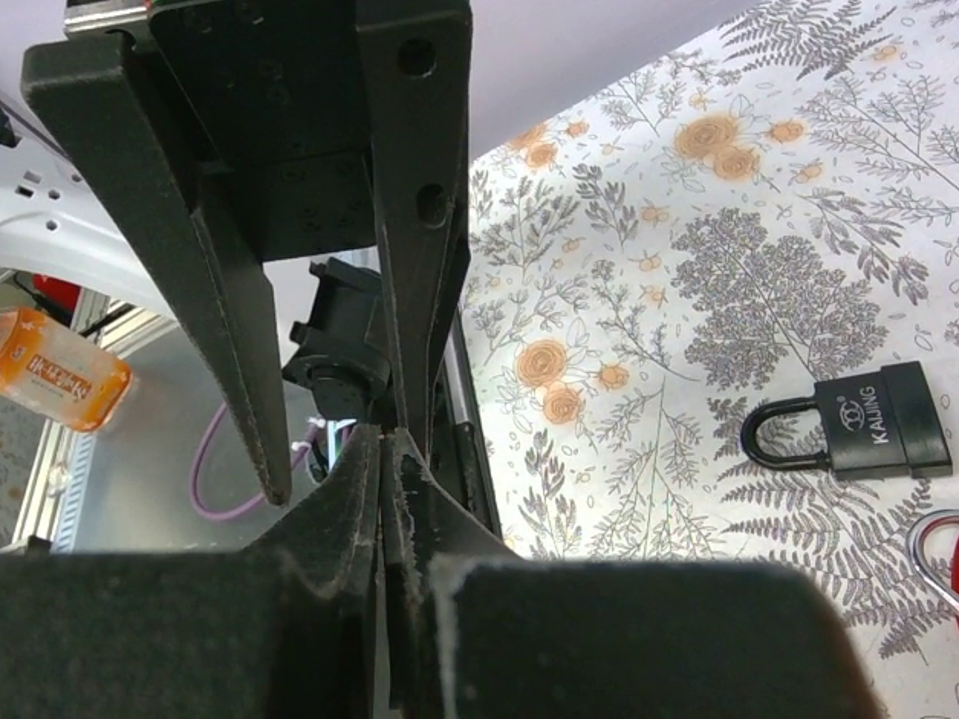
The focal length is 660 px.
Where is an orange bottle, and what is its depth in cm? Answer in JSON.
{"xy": [39, 367], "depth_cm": 70.0}
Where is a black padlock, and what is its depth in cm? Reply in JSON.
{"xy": [867, 421], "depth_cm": 32.9}
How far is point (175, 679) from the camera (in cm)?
3.0
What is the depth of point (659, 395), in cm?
42.4
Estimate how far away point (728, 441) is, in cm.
38.7
